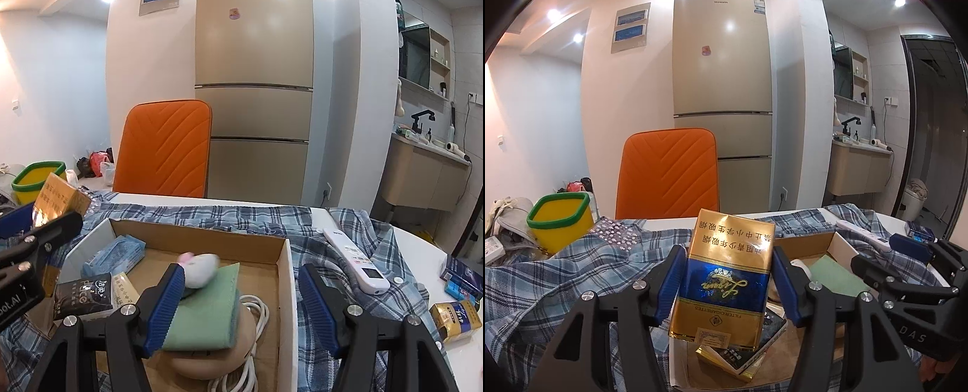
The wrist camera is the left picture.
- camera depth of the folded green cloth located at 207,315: 142 millimetres.
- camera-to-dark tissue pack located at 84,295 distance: 133 millimetres.
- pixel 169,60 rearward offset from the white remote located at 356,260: 1022 millimetres.
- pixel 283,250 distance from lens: 232 millimetres.
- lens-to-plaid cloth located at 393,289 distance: 174 millimetres.
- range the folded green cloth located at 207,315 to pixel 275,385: 82 millimetres.
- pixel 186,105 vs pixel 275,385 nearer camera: Pixel 275,385.
